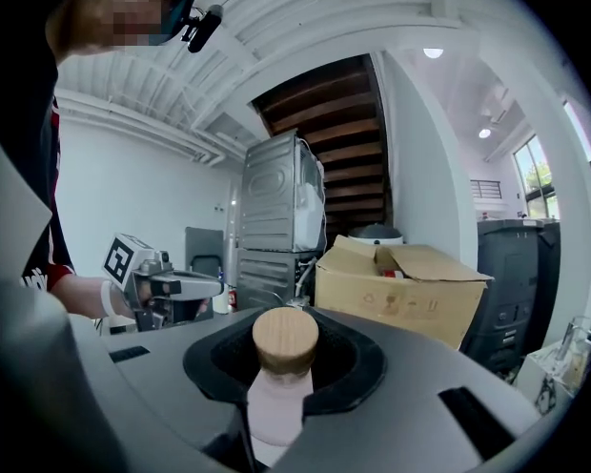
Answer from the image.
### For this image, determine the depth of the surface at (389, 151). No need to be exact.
Around 61 in

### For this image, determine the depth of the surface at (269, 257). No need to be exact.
Around 36 in

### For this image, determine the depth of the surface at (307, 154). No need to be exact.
Around 39 in

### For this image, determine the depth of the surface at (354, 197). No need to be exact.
Around 83 in

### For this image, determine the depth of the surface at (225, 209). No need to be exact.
Around 99 in

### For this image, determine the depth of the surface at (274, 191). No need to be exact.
Around 36 in

